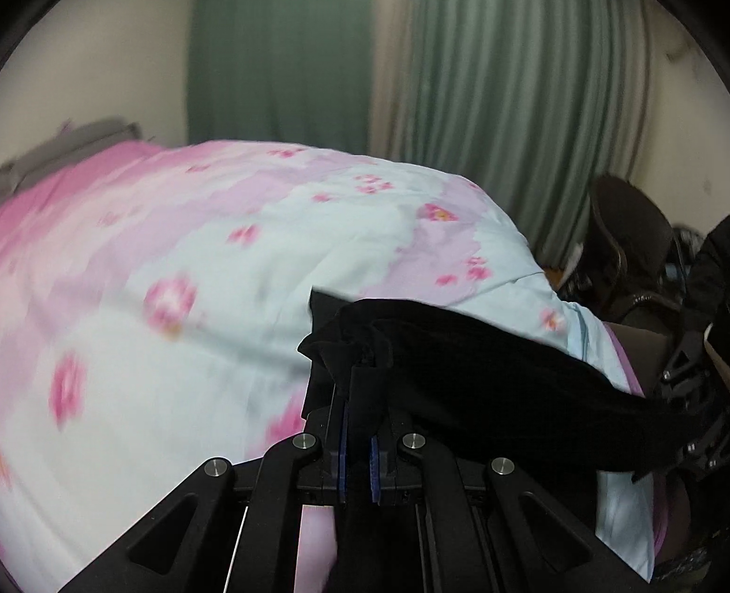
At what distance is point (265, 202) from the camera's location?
505mm

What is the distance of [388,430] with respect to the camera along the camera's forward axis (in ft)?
0.283

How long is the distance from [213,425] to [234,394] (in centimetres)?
3.5

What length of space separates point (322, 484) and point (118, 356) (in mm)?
255

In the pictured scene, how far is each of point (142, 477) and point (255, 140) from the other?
6.803ft

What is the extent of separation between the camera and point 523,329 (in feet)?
1.019

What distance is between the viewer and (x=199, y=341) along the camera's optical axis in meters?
0.239

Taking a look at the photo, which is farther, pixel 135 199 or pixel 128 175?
pixel 128 175

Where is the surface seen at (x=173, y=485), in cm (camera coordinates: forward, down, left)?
(13.6, 13.1, 13.5)

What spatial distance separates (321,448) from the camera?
0.077 metres

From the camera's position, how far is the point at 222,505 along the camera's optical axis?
52mm

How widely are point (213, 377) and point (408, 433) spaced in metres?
0.200

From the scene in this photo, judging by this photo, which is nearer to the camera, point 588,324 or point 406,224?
point 588,324

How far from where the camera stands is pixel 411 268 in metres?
0.416

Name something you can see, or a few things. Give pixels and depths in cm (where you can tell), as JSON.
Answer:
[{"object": "black pants", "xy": [479, 369], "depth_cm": 12.3}, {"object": "dark wicker chair", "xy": [629, 238]}]

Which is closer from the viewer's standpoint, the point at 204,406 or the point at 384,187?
the point at 204,406

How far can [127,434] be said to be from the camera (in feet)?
0.477

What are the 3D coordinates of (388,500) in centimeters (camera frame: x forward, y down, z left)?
(6.3, 5.5, -0.7)
